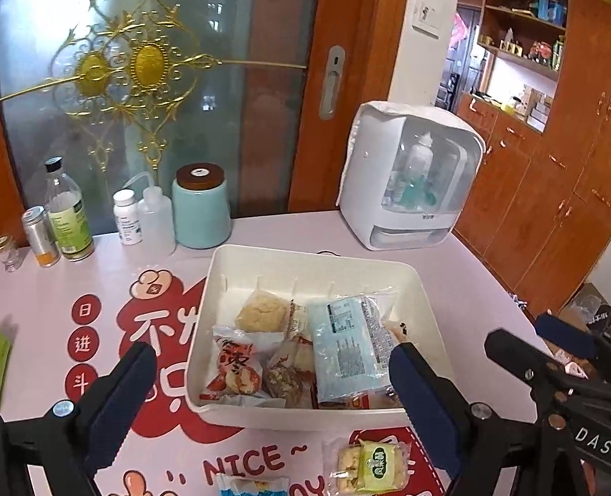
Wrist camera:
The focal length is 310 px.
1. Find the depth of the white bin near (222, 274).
453 millimetres.
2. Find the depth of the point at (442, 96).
2469 millimetres.
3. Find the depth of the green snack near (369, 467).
262 millimetres.
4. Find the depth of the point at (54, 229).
399 millimetres.
